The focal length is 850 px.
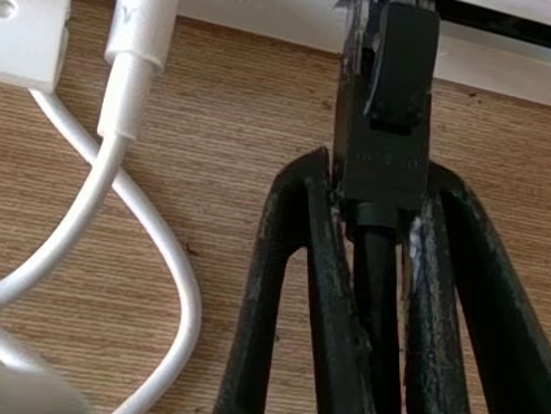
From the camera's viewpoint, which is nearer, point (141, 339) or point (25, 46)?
point (25, 46)

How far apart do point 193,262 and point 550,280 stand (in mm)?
65

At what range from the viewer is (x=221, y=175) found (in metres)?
0.140

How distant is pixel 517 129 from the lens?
157 millimetres

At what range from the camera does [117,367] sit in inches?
5.11

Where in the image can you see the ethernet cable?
(386, 110)

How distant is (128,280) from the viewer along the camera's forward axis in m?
0.133

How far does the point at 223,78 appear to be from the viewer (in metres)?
0.144

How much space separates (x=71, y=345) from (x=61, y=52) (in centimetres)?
4.4

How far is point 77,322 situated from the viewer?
0.130m

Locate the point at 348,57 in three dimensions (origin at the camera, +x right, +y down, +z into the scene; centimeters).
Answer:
(1.1, -2.2, 12.6)

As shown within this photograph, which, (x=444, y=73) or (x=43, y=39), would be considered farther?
(x=444, y=73)

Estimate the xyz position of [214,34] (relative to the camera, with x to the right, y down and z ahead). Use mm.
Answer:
(-10, -30, 146)

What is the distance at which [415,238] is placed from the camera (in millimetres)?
109

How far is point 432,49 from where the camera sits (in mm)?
115

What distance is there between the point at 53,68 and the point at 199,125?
3.3 cm

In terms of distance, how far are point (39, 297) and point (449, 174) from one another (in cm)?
6.4

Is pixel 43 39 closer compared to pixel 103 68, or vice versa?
pixel 43 39
